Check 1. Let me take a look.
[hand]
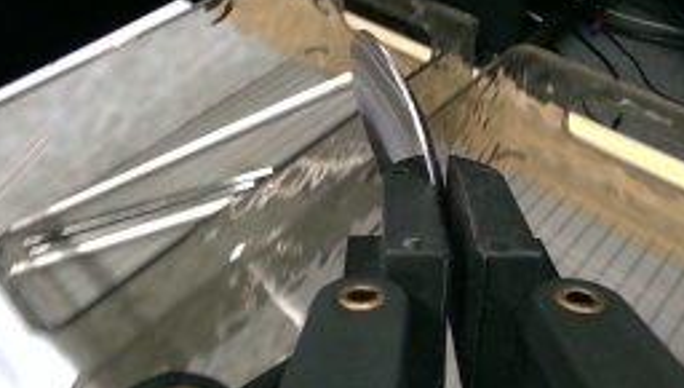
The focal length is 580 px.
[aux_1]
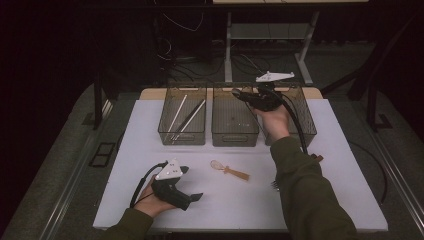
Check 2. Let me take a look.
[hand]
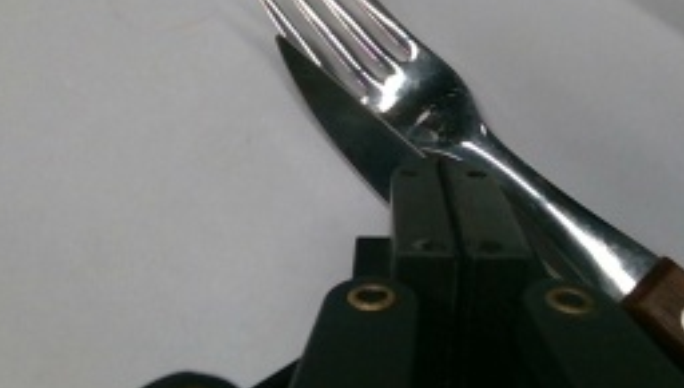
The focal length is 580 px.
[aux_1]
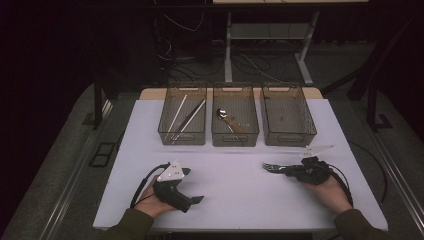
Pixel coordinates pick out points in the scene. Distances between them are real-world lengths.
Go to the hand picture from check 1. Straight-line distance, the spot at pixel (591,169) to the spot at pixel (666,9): 1560 mm.
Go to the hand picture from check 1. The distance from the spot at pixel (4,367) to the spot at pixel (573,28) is 1647 mm.
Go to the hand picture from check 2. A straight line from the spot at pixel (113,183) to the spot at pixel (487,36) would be 89 mm long.
